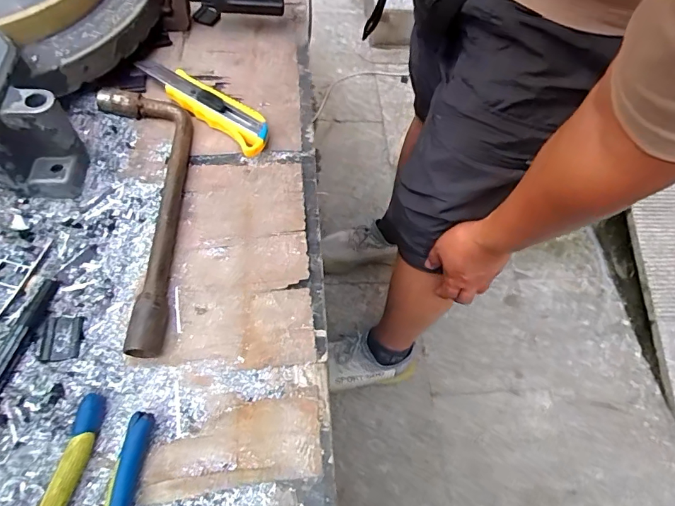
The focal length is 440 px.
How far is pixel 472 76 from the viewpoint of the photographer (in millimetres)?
484

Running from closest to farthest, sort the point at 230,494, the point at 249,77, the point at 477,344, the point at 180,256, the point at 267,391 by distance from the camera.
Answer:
the point at 230,494
the point at 267,391
the point at 180,256
the point at 249,77
the point at 477,344

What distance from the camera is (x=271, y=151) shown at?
1.369 ft

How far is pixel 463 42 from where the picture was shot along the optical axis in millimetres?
501

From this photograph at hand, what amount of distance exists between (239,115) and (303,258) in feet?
0.530

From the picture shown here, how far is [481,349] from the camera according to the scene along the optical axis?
1080mm

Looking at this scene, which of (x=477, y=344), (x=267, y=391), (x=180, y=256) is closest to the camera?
(x=267, y=391)

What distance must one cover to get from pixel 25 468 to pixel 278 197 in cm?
26.2

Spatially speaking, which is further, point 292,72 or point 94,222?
point 292,72

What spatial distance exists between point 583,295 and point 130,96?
1.185 meters

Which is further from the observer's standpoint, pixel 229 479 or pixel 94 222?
pixel 94 222

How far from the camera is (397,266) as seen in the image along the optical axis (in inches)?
30.11

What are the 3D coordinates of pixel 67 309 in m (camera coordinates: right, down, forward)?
(-0.204, 0.043, 0.334)

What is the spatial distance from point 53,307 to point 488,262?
46.5 cm

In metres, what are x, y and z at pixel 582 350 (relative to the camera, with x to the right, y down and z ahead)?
(0.619, 0.246, 1.118)

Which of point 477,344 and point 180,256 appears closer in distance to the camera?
point 180,256

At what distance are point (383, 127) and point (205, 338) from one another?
3.976 feet

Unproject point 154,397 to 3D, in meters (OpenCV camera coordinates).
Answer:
(-0.129, 0.102, 0.311)

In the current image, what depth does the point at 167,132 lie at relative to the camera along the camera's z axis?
1.351 feet

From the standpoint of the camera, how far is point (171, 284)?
0.349 metres

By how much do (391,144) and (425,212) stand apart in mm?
854

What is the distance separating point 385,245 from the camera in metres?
1.092

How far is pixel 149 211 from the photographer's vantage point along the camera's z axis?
0.377 m
